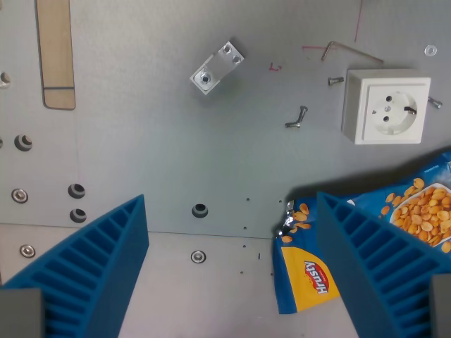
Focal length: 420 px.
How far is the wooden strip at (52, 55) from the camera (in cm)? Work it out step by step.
True size ≈ 2.5 cm
Opposite edges: (39, 56), (72, 54)
Size in the image = √((72 - 39)² + (56 - 54)²) = 33 px
Distance = focal length · true size / size in the image = 420 · 2.5 / 33 = 31.8 cm
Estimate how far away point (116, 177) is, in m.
0.374
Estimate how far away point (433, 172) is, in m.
0.353
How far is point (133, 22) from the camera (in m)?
0.322
